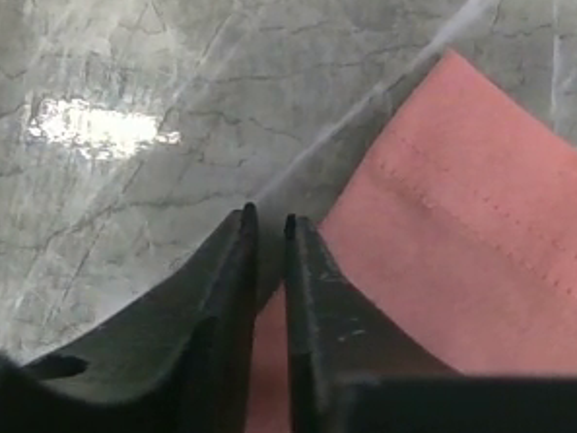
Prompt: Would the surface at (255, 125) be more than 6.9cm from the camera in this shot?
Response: Yes.

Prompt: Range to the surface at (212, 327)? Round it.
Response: 10cm.

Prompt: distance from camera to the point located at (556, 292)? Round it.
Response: 16cm.

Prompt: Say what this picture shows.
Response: A dark two-fingered gripper is held over a piece of pink fabric lying on a shiny, creased grey surface.

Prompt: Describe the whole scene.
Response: A piece of salmon-pink cloth with a visible line of stitching lies on a glossy grey surface covered in creases and fine lines. Two dark gripper fingers reach in from the bottom, close to the edge of the cloth. A bright patch of light reflects off the surface on the left.

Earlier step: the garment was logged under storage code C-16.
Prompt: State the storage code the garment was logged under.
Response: C-16

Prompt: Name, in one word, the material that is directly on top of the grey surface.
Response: Fabric

